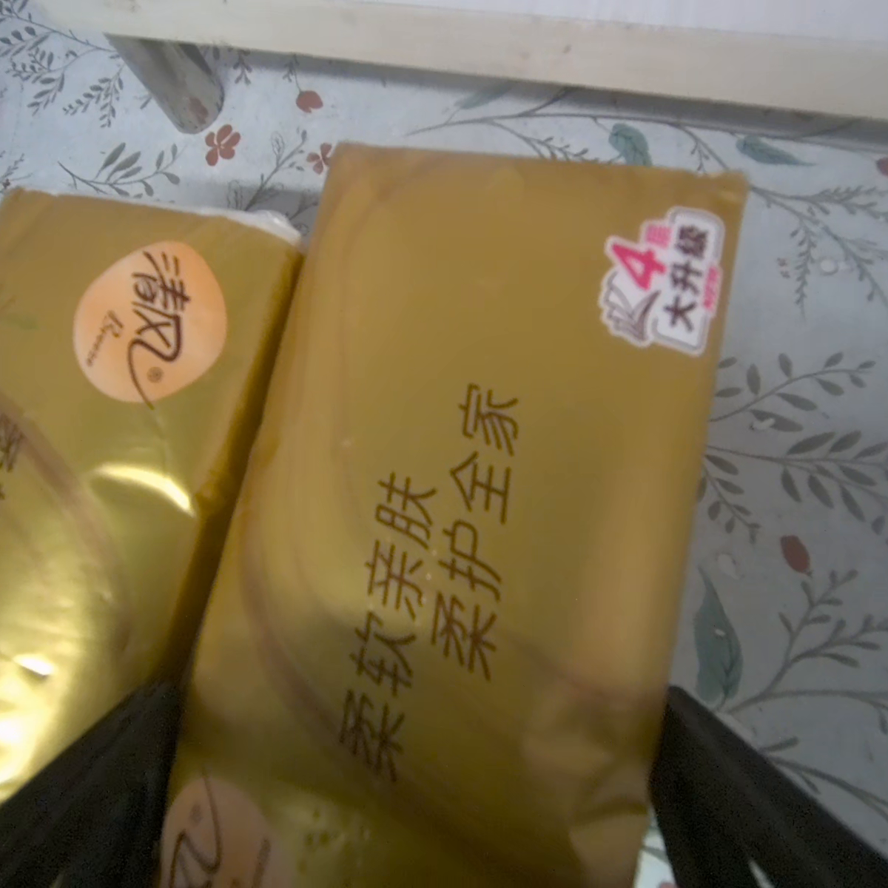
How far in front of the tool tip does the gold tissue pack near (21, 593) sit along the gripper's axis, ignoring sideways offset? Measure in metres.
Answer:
0.007 m
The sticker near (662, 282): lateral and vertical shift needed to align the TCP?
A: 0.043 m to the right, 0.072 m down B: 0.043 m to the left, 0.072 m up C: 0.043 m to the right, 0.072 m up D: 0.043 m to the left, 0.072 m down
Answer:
C
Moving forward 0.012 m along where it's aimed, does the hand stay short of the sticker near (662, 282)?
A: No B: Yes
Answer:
B
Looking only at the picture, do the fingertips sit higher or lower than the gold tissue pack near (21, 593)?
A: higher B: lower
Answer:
B
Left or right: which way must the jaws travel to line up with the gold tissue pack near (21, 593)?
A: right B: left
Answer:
B
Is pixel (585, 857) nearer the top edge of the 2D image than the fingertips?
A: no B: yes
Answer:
A
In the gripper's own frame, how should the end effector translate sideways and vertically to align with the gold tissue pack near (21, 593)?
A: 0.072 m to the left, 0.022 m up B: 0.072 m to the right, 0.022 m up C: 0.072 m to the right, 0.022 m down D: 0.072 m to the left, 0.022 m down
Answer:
A
